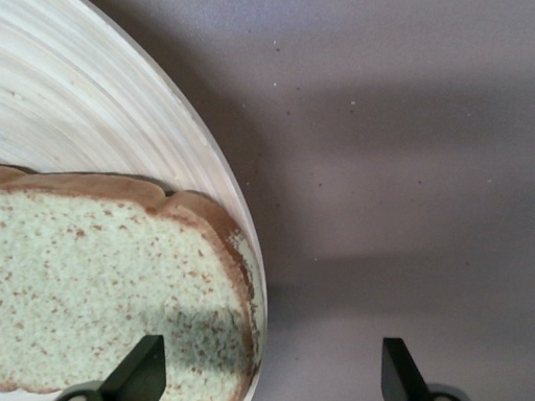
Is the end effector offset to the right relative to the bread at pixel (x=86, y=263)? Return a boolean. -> True
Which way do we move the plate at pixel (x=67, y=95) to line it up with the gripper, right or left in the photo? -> right
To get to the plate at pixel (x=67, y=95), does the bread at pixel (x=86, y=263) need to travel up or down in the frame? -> up
